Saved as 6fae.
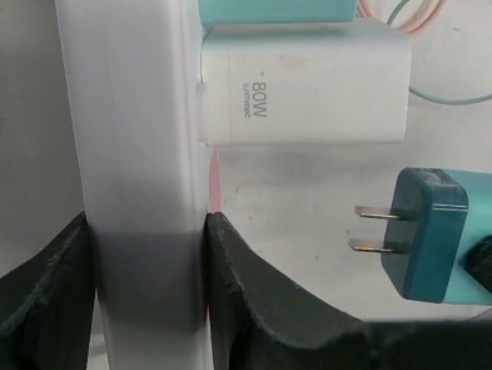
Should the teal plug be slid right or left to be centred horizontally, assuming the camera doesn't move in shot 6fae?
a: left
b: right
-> a
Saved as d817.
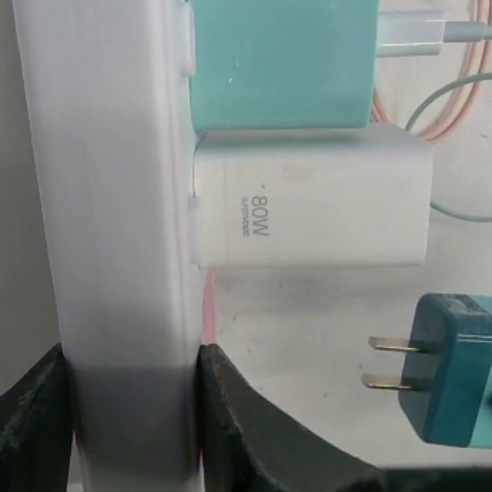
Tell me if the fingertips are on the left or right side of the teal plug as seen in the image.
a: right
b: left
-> b
